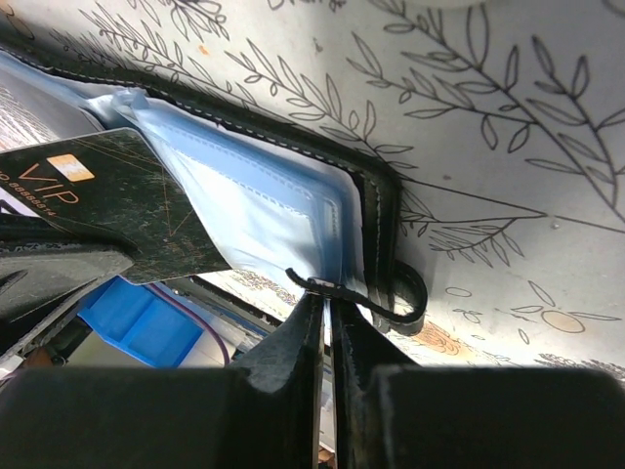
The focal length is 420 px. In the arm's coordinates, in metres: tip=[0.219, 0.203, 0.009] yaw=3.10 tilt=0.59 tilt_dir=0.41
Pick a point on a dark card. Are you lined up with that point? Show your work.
Dark card: pixel (92, 181)
Going straight down, the gripper lands at: (338, 274)
Offset right in the image ≈ -0.077 m
Offset up in the image ≈ 0.031 m
Image right, in the arm's axes = (cos(yaw), sin(yaw)) = (cos(3.10), sin(3.10)) = (-0.999, 0.042)
Image up, in the arm's axes = (-sin(yaw), cos(yaw)) = (-0.042, -0.999)
Move = offset right × image right + offset up × image up = -0.077 × (-0.999, 0.042) + 0.031 × (-0.042, -0.999) = (0.076, -0.034) m
Target = tip + move = (0.219, 0.203) + (0.076, -0.034) = (0.295, 0.169) m
Length of the move = √(0.076² + (-0.034)²) = 0.083 m
Lined up (within 0.02 m)? 0.083 ≥ 0.02, so no
